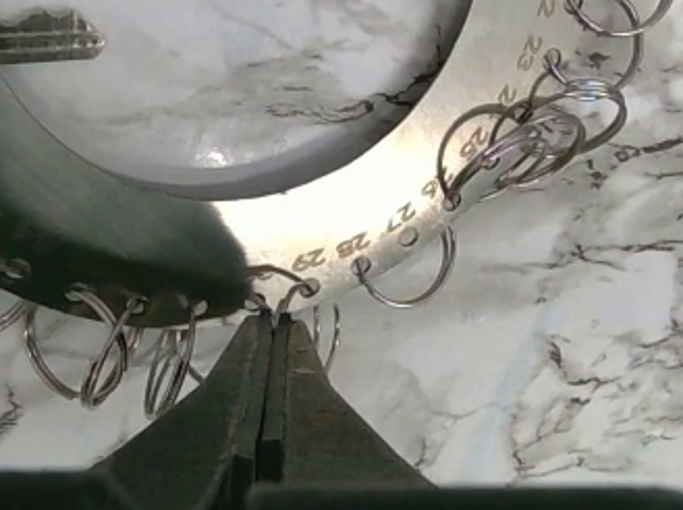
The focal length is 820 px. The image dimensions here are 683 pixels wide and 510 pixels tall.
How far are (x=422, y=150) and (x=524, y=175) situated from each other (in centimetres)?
2.6

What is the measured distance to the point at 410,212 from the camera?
15.8cm

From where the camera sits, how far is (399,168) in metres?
0.155

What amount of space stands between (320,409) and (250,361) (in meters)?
0.021

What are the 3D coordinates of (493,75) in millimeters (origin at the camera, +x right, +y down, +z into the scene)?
(29, -34, 154)

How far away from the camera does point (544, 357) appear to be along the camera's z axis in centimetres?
21.1

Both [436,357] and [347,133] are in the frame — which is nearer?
[347,133]

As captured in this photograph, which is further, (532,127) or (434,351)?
(434,351)

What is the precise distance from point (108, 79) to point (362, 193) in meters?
0.050

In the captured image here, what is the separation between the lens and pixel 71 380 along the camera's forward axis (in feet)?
0.527

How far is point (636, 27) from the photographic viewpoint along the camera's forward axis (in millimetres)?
173

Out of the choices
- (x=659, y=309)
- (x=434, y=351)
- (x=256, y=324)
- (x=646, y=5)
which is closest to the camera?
(x=256, y=324)

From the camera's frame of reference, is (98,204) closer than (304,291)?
Yes

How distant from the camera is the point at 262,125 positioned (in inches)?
5.92

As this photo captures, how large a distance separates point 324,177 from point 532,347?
0.085 meters

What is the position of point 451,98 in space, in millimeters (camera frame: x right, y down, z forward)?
(21, -30, 154)

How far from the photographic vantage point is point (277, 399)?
104 mm

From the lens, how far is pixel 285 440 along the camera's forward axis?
0.090 metres

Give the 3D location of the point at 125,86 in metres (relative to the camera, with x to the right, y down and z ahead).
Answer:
(-0.037, -0.029, 0.137)

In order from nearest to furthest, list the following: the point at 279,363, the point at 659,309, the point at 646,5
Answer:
the point at 279,363
the point at 646,5
the point at 659,309

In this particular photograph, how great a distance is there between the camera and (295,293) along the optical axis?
0.514 ft

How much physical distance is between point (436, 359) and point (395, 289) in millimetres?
26
